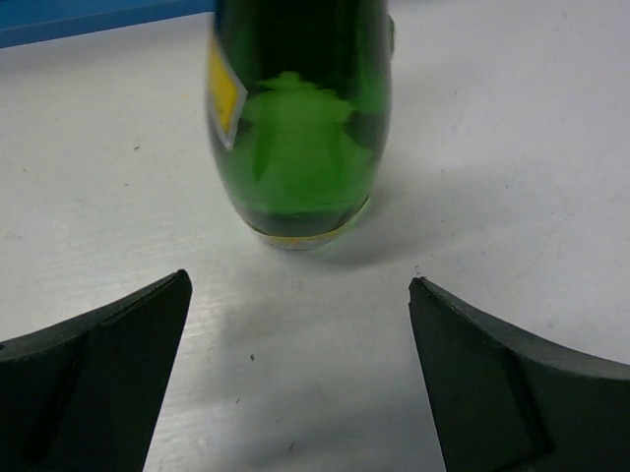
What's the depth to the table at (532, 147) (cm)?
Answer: 23.4 centimeters
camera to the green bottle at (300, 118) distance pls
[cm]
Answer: 10.2 centimeters
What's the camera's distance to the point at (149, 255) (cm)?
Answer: 20.0 centimeters
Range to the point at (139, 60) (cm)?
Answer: 23.6 centimeters
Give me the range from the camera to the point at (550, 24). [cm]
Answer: 26.6 centimeters
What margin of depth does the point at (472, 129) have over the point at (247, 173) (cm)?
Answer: 11.0 centimeters
